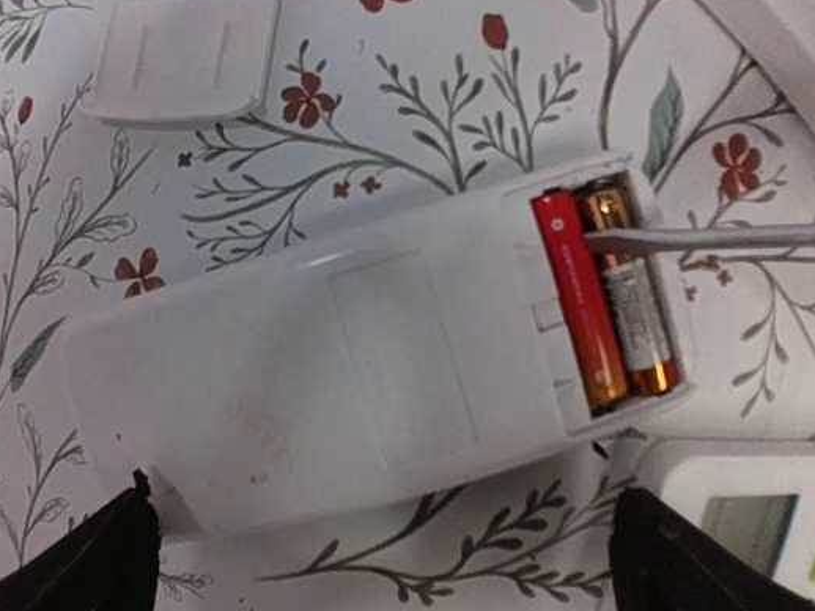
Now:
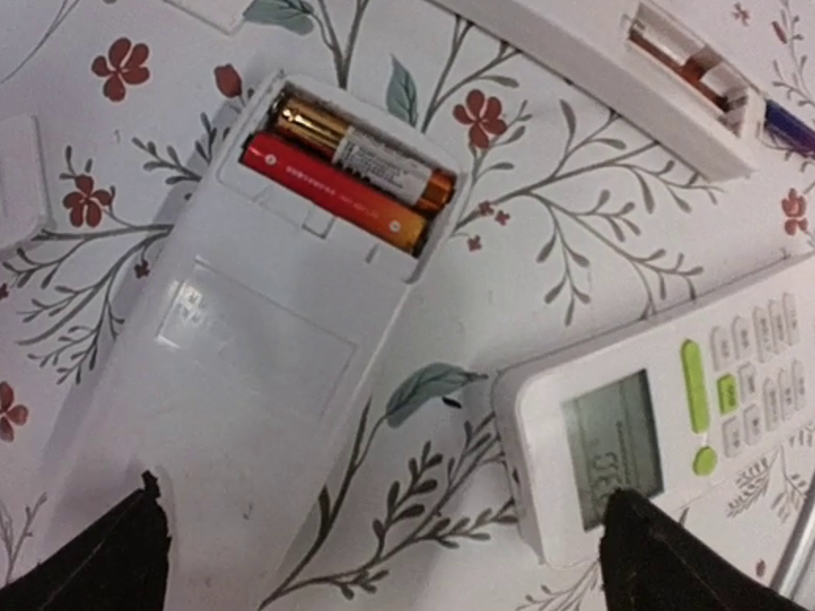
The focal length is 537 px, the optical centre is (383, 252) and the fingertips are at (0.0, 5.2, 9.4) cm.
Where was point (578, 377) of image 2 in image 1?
[734, 476]
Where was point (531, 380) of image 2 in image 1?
[690, 461]
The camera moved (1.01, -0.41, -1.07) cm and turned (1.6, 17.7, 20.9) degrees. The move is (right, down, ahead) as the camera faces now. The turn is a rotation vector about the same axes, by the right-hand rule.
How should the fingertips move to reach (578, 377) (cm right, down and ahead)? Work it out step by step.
Match in image 1: (734, 476)
Lens distortion: too large to triangulate
Depth ≈ 12.0 cm
Right of the camera ≈ 4.6 cm
Down from the camera ≈ 3.0 cm
From the fingertips = (right, down, depth) - fingertips = (4.6, 3.0, 12.0) - (0.0, 5.2, 9.4) = (4.6, -2.2, 2.6) cm
Between the fingers? no
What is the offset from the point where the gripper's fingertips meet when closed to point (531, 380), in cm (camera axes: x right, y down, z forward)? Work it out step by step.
Match in image 1: (690, 461)
Lens distortion: too large to triangulate
Depth ≈ 11.8 cm
Right of the camera ≈ 3.4 cm
Down from the camera ≈ 2.9 cm
From the fingertips = (right, down, depth) - fingertips = (3.4, 2.9, 11.8) - (0.0, 5.2, 9.4) = (3.4, -2.3, 2.4) cm
Between the fingers? no
